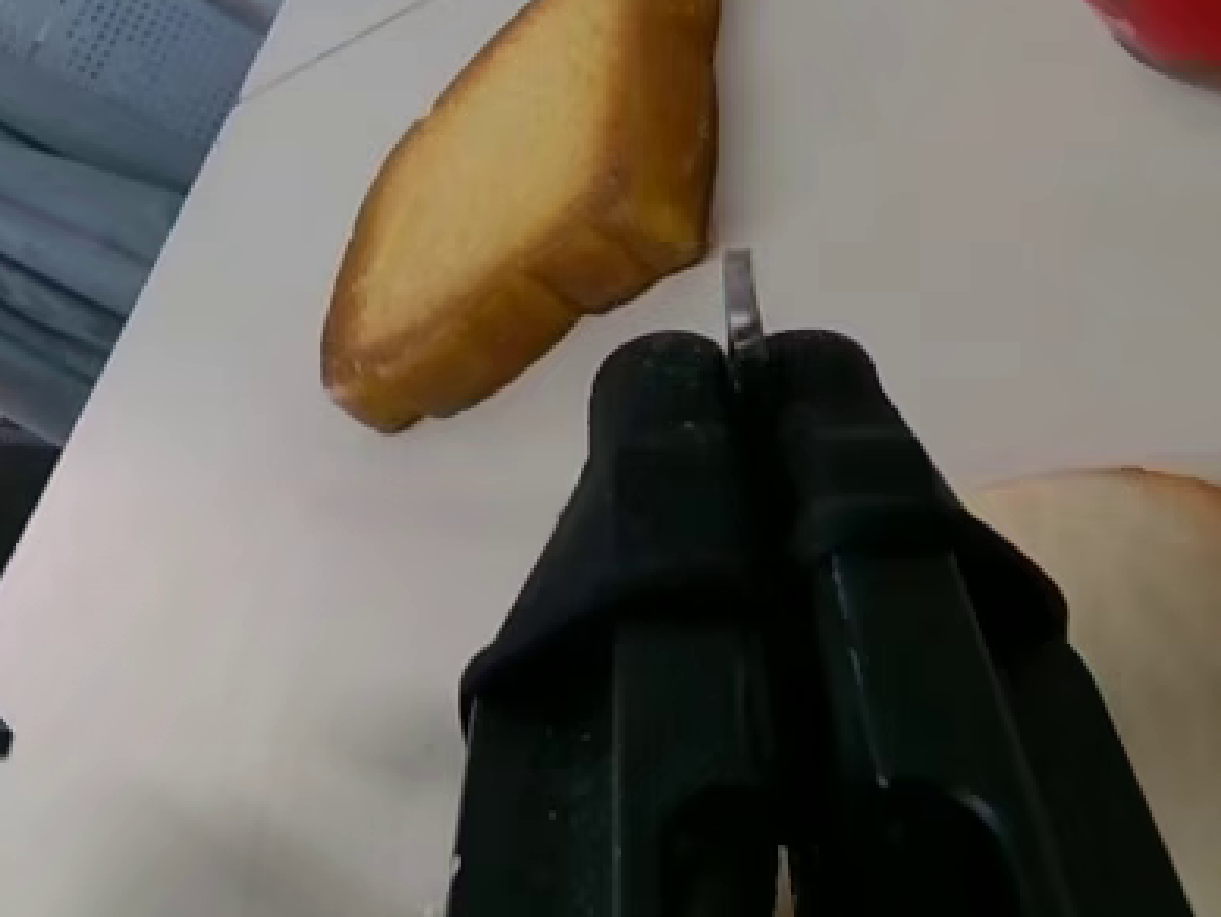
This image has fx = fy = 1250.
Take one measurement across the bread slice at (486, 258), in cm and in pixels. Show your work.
Physical span ~ 12.9 cm
Edges: (343, 406), (718, 22)
Span in pixels = sqrt((718 - 343)**2 + (406 - 22)**2) = 537 px
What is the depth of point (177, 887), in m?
0.30
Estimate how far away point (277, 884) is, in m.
0.26
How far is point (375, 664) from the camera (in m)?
0.27
